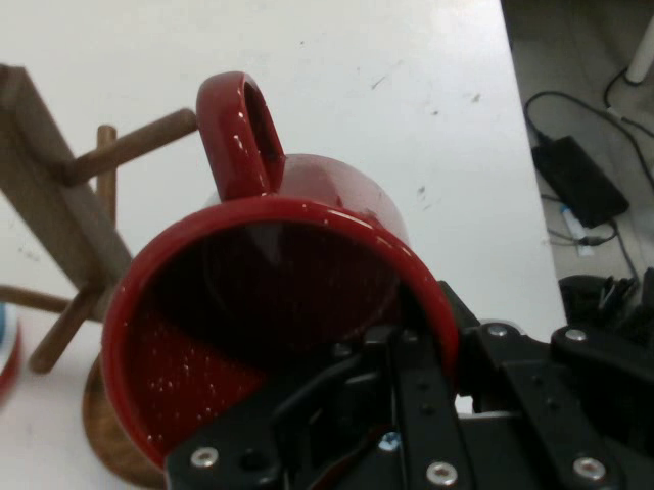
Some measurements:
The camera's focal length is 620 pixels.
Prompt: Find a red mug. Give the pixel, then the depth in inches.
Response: (277, 306), 9 inches

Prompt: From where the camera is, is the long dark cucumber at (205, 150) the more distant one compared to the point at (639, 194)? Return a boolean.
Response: I don't see a long dark cucumber.

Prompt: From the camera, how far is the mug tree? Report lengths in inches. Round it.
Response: Roughly 9 inches from the viewpoint.

